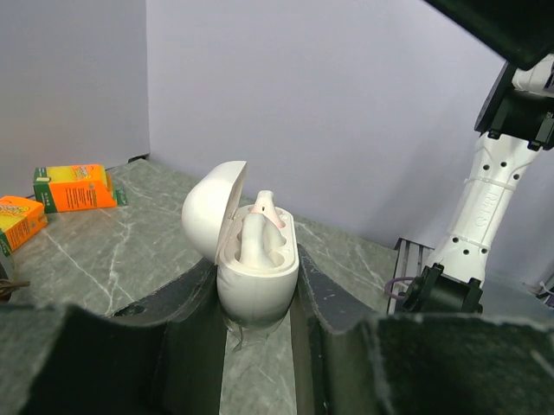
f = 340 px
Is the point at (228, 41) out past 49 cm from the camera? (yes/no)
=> yes
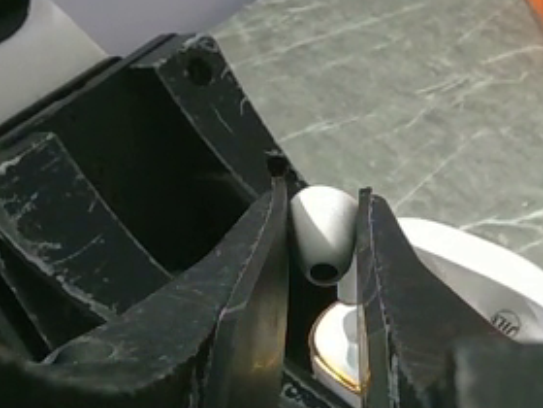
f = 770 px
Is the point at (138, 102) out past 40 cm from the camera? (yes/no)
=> no
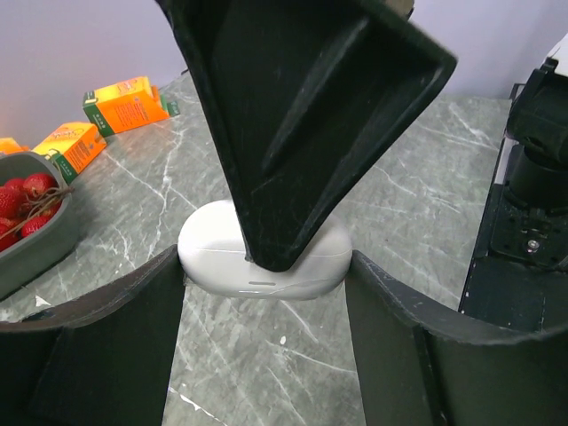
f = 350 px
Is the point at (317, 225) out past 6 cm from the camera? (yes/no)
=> yes
